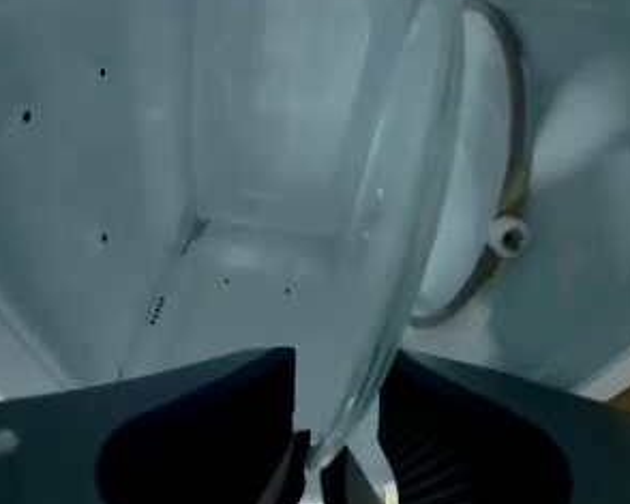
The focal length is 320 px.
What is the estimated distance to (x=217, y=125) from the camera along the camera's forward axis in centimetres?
23.7

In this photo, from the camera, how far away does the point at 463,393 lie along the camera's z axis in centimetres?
6.4

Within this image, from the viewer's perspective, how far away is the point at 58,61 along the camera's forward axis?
0.127 meters

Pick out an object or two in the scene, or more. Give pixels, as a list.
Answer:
- wheeled roller ring (515,176)
- clear round glass turntable plate (378,194)

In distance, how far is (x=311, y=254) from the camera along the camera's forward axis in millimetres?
297

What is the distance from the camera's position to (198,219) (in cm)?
29.3
